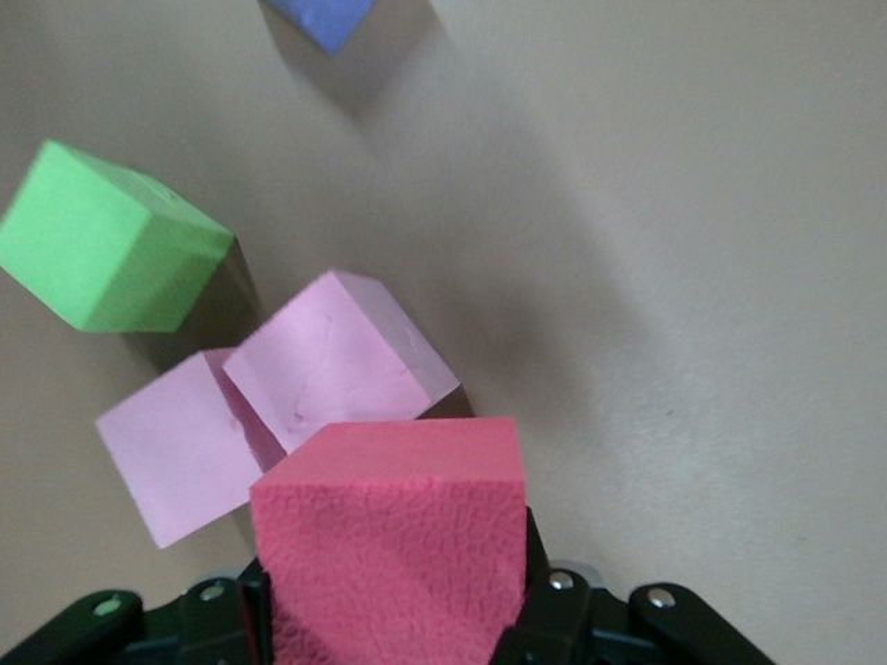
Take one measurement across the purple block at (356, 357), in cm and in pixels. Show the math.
Real span ~ 7.6 cm
Edge pixels: (267, 427), (407, 318)
Apparent span = sqrt((407 - 267)**2 + (427 - 318)**2) = 177 px
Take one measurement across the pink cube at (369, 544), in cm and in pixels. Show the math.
Real span ~ 5.9 cm
Edge pixels: (258, 547), (524, 540)
Apparent span = sqrt((524 - 258)**2 + (547 - 540)**2) = 266 px
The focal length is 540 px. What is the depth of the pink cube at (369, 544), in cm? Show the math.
Depth = focal length * real span / apparent span = 540 * 5.9 / 266 = 12.0 cm
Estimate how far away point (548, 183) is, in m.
0.241
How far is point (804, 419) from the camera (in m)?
0.222
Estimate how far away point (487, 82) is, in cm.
24.5
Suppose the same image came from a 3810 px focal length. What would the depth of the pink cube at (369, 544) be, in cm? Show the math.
Depth = focal length * real span / apparent span = 3810 * 5.9 / 266 = 84.5 cm
